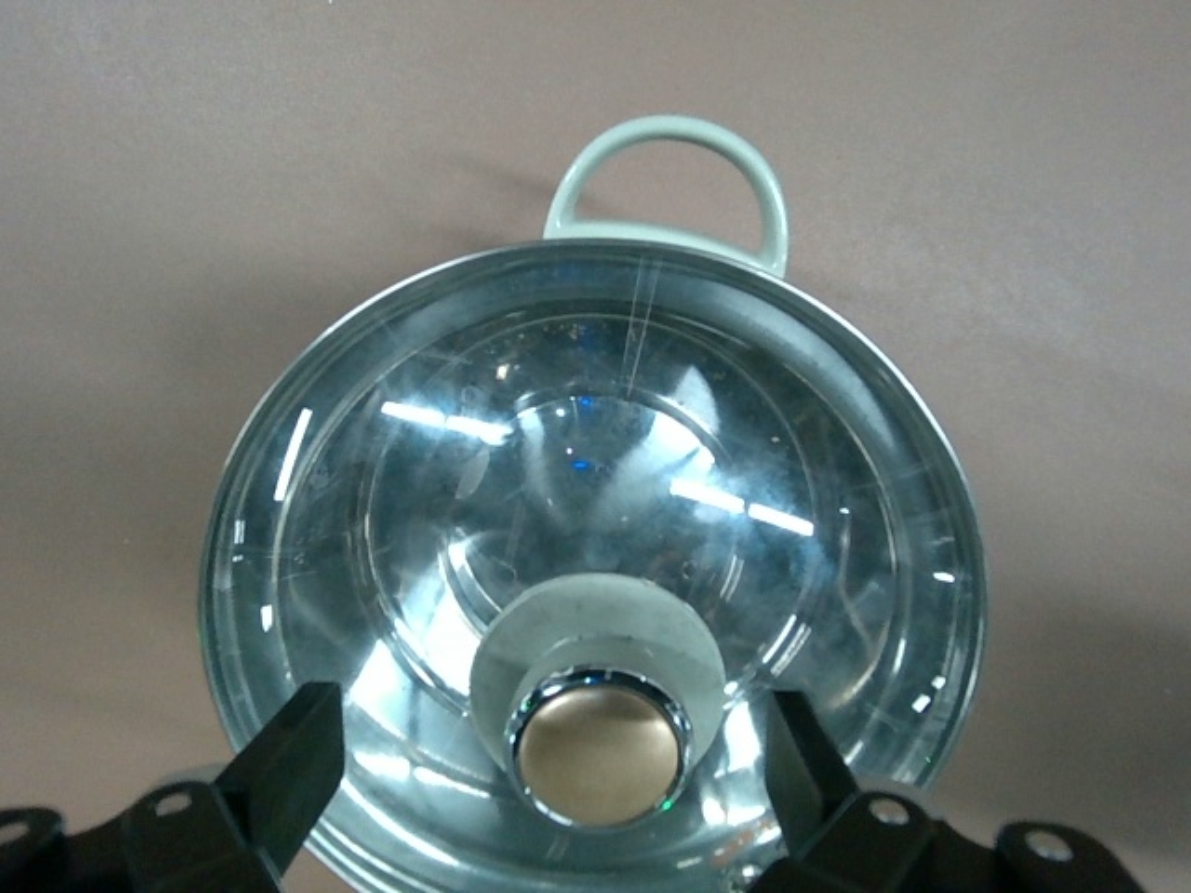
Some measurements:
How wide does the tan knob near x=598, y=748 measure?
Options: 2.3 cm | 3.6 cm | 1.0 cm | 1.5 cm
3.6 cm

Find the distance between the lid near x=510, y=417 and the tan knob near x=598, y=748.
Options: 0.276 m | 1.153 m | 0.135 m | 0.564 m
0.135 m

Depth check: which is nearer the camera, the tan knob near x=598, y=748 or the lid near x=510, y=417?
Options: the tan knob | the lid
the tan knob

